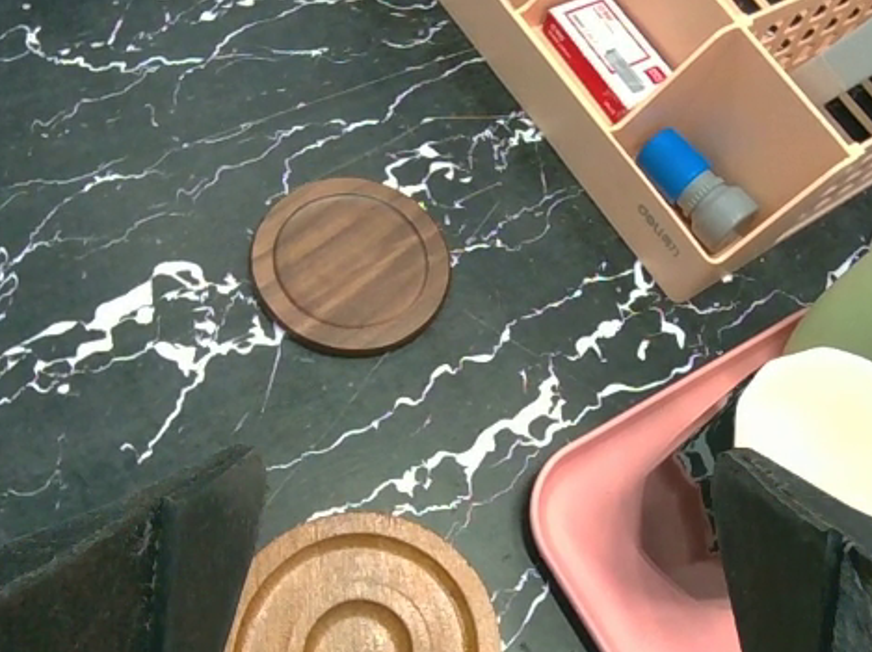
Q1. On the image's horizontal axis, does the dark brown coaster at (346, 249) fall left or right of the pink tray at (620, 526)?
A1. left

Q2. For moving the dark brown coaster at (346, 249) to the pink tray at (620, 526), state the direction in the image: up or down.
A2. down

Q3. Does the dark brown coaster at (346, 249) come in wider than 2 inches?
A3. yes

